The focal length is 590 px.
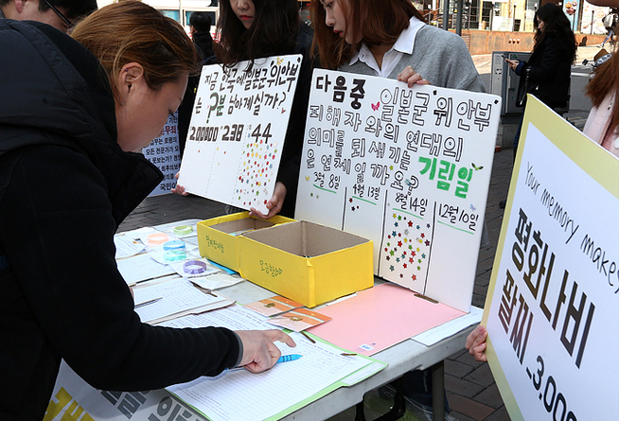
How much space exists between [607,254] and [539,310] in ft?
0.86

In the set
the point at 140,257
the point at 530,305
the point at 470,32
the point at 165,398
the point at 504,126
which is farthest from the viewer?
the point at 470,32

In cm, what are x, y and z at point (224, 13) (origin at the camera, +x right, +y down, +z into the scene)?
(-37, -87, 255)

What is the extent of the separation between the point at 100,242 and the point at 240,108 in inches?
56.5

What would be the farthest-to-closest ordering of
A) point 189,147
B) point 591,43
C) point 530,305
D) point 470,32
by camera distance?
point 591,43
point 470,32
point 189,147
point 530,305

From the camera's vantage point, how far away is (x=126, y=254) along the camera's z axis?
7.00 feet

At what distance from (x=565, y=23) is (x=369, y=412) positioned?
4.60 meters

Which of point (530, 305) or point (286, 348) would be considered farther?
point (286, 348)

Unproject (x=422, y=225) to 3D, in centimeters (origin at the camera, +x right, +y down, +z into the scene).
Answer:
(33, 4, 172)

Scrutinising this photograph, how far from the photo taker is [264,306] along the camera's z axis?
167 centimetres

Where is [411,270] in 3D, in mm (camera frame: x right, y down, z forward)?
(302, 175, 1746)

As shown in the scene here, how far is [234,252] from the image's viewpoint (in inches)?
75.4

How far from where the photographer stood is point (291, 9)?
8.03ft

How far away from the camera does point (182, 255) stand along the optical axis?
210 centimetres

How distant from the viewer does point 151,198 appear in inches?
246

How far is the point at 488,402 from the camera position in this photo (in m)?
2.71

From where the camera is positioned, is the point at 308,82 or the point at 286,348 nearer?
the point at 286,348

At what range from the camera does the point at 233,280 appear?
1.87 m

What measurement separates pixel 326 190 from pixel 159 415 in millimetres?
982

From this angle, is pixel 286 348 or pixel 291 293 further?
pixel 291 293

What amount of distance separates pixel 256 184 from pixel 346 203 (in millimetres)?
439

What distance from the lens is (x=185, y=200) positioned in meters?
6.23

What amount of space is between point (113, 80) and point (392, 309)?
936 mm
